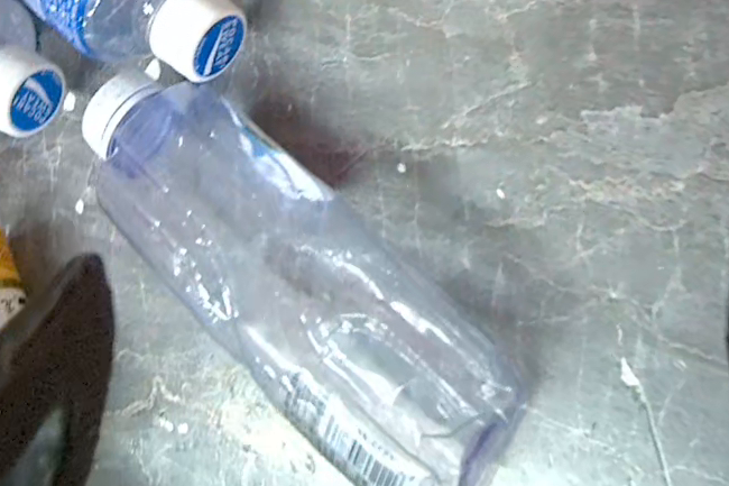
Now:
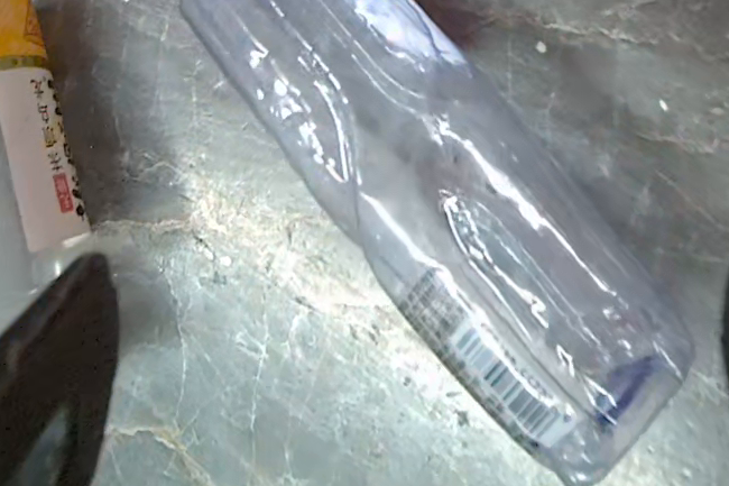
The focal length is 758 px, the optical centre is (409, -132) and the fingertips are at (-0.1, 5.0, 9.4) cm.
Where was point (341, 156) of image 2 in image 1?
[225, 297]
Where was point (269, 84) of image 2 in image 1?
[168, 253]
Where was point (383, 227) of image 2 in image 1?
[257, 348]
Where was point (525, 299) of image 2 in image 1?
[371, 381]
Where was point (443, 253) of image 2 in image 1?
[303, 357]
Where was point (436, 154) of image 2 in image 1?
[335, 285]
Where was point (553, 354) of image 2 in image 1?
[399, 423]
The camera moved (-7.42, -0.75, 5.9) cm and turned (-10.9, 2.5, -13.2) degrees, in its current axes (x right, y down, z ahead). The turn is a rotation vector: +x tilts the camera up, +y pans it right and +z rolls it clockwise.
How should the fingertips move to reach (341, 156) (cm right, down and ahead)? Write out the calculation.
Match in image 1: (225, 297)
Lens distortion: small
With the camera's turn undone = (225, 297) rotated by (10.9, -2.5, 13.2) degrees = (134, 77)
Shift in x = 134 - 341 = -207 px
Pixels from centre = 134 - 409 = -275 px
Depth = (focal length * move right - pixels from centre * move ahead) / shift = (758 * (-7.42) - (-275) * 5.9) / (-207) = (-5624.36 - (-1622.5)) / (-207) = -4001.86 / (-207) = 19.3 cm
Right of the camera: about -1.7 cm
Down from the camera: about 6.9 cm
Offset = (right, down, depth) - fingertips = (-1.7, 6.9, 19.3) - (-0.1, 5.0, 9.4) = (-1.6, 1.9, 9.9) cm
Between the fingers? no
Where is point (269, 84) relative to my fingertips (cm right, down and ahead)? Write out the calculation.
Match in image 1: (168, 253)
Lens distortion: small
With the camera's turn undone = (168, 253) rotated by (10.9, -2.5, 13.2) degrees = (87, 28)
Shift in x = 87 - 269 = -182 px
Pixels from centre = 87 - 409 = -322 px
Depth = (focal length * move right - pixels from centre * move ahead) / shift = (758 * (-7.42) - (-322) * 5.9) / (-182) = (-5624.36 - (-1899.8)) / (-182) = -3724.56 / (-182) = 20.5 cm
Right of the camera: about -3.8 cm
Down from the camera: about 5.4 cm
Offset = (right, down, depth) - fingertips = (-3.8, 5.4, 20.5) - (-0.1, 5.0, 9.4) = (-3.7, 0.4, 11.1) cm
Between the fingers? no
